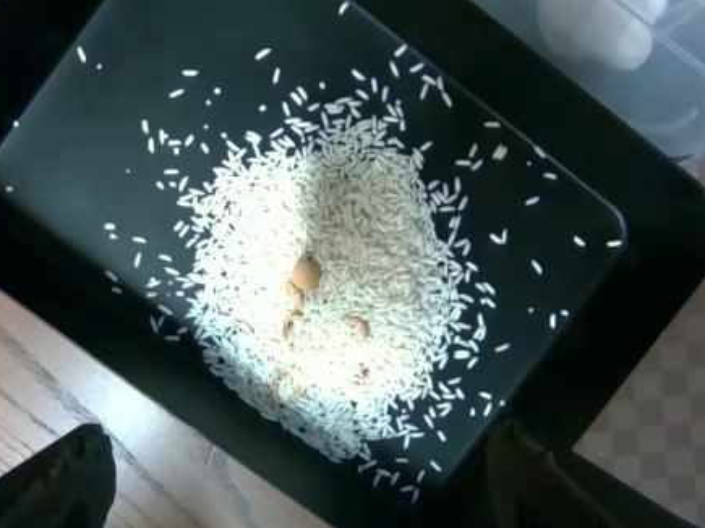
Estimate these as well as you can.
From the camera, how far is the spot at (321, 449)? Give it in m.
That's 0.236 metres.
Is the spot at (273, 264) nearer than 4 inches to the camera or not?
no
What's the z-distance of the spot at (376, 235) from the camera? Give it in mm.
About 230 millimetres from the camera.
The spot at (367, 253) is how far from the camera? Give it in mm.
230 millimetres.
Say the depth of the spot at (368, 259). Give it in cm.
Maybe 23.0 centimetres.
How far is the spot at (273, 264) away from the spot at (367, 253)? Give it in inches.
1.6 inches
